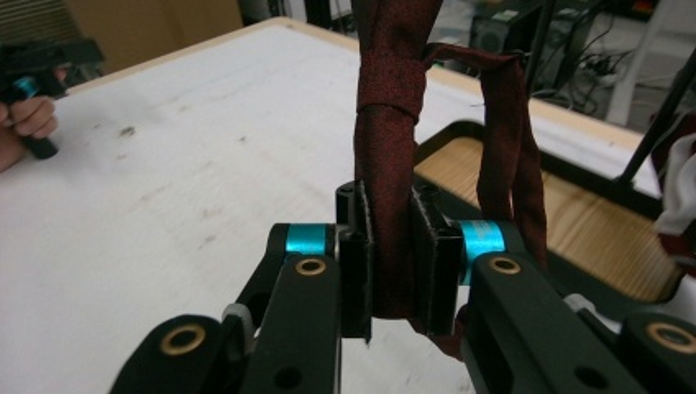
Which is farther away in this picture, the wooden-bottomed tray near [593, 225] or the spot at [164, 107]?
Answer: The spot at [164, 107].
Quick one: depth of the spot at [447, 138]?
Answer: 346 millimeters.
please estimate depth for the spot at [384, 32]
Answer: 92 millimeters.
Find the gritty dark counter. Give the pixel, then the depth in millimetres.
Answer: I'd need a view that shows the gritty dark counter, and this one doesn't.
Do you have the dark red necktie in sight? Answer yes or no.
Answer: Yes.
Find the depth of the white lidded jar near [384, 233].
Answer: I can't find the white lidded jar in this picture.
